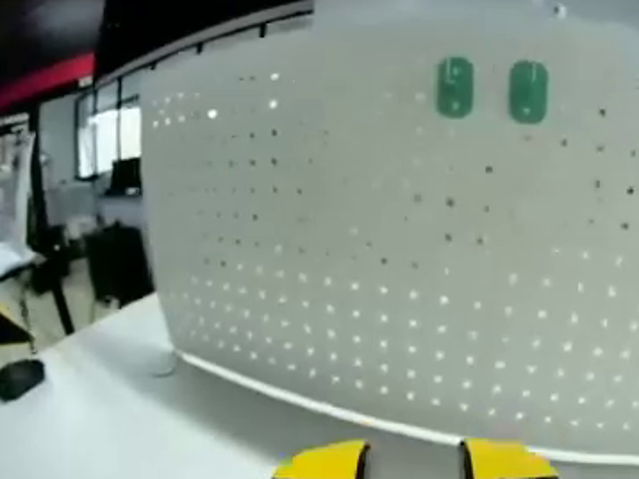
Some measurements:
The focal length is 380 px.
What's the z-distance of the point at (x=607, y=386) from the camera?
=> ~22.1 centimeters
What's the z-distance of the point at (x=572, y=308) from the camera?
=> ~22.7 centimeters
What's the z-distance of the point at (x=320, y=378) from the camera?
=> ~36.4 centimeters
What's the z-distance of the point at (x=589, y=11) from the camera?
=> ~179.0 centimeters
What's the z-distance of the point at (x=329, y=40) from the camera?
=> ~27.5 centimeters
What's the z-distance of the point at (x=506, y=231) from the camera?
=> ~24.1 centimeters
